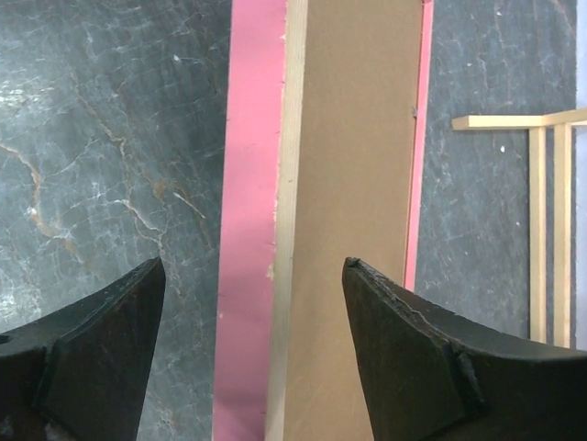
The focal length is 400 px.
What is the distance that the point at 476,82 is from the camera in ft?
1.563

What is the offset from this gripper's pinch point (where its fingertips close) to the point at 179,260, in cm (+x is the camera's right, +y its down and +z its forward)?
(-8.0, 1.6, 17.4)

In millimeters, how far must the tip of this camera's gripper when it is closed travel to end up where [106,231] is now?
195

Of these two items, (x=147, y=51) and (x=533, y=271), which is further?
(x=533, y=271)

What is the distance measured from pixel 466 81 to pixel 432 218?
0.161 meters

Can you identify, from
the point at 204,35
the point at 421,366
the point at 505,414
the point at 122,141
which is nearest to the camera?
the point at 505,414

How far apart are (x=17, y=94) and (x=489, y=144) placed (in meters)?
0.485

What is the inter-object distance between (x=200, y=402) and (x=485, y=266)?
36.9 centimetres

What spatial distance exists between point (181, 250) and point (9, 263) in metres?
0.124

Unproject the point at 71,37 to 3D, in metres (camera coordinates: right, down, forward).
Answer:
(-0.163, -0.134, 0.275)

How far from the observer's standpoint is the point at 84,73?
0.281 metres

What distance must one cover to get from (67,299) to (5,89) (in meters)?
0.156

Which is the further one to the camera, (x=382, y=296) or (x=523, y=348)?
(x=382, y=296)

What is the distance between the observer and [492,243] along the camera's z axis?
0.506m

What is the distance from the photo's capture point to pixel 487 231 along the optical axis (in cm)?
50.0

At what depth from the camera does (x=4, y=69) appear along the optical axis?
25.6cm

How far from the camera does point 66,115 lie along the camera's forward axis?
0.907 ft

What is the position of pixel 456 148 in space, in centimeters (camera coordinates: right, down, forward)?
(18.3, -8.2, 46.7)

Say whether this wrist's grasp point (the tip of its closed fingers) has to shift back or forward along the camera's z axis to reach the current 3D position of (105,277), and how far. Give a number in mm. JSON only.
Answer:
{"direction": "forward", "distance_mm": 147}

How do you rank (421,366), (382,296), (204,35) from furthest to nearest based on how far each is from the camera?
(204,35)
(382,296)
(421,366)

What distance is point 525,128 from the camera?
0.502 m

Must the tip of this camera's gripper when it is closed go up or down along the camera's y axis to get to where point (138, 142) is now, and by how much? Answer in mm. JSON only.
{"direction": "up", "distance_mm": 78}

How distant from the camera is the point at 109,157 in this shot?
29.2cm

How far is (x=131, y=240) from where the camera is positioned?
11.94 inches

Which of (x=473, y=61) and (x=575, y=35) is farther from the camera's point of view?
(x=575, y=35)

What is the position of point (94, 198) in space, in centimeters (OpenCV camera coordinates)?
(-15.2, -1.6, 28.9)

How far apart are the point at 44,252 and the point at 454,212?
41.7 cm
